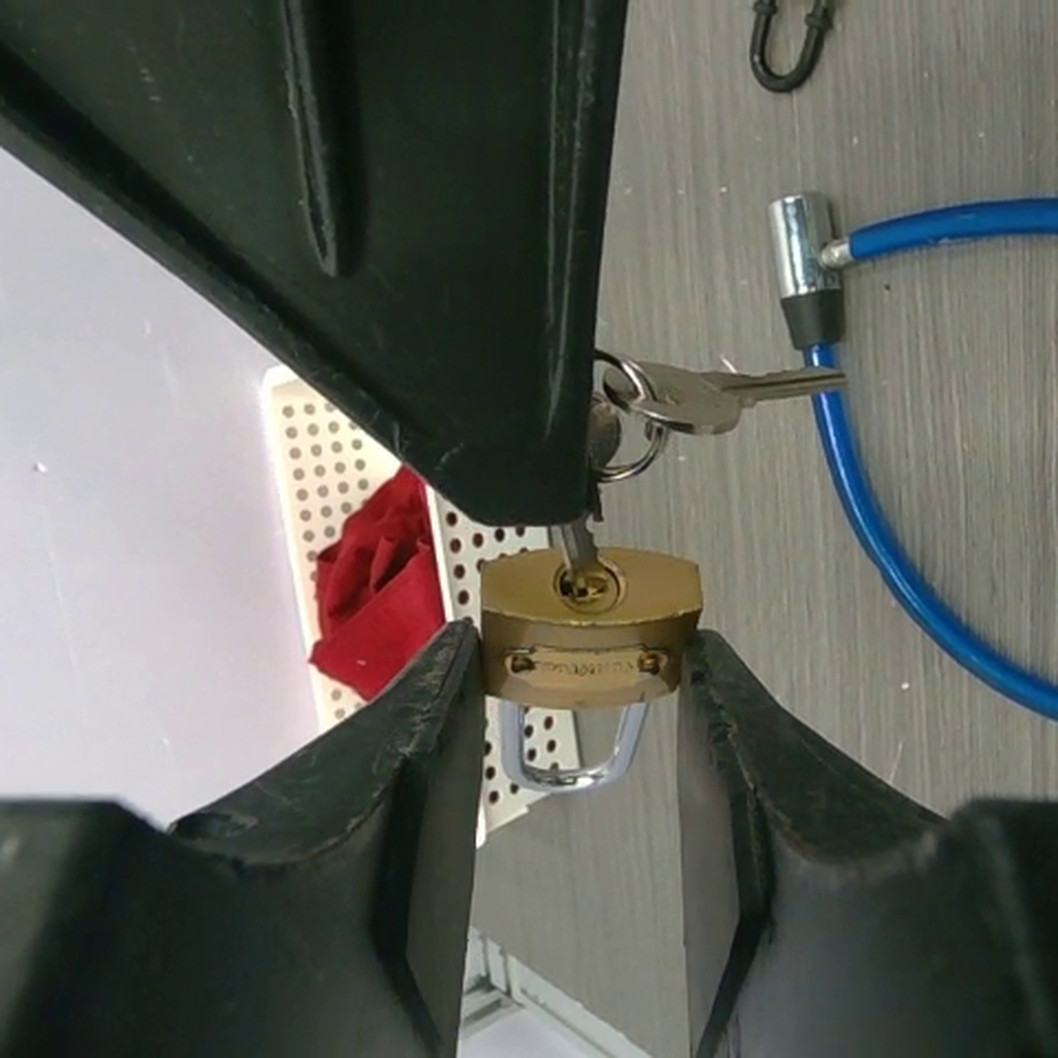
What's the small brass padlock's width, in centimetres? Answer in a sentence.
Width-wise, the small brass padlock comes in at 2.9 centimetres.

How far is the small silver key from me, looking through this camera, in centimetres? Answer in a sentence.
In this image, the depth of the small silver key is roughly 10.9 centimetres.

